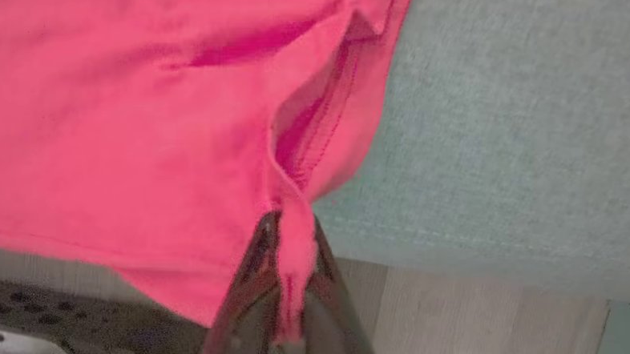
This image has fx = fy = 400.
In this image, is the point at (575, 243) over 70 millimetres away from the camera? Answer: Yes
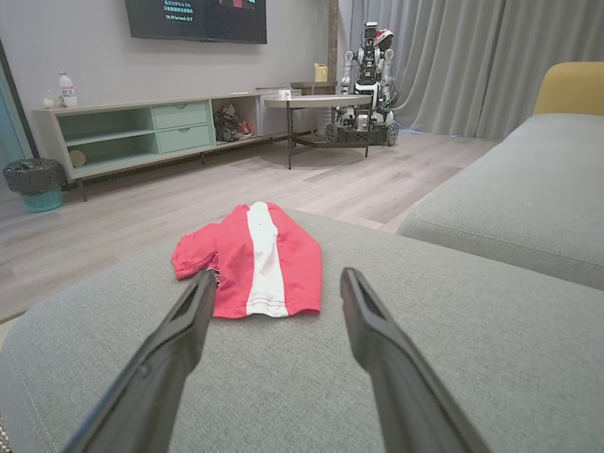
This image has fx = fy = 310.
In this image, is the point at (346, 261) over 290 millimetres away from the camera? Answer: Yes
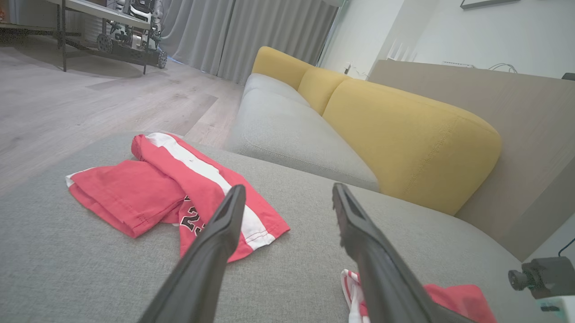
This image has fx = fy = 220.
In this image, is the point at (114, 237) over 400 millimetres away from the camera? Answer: No
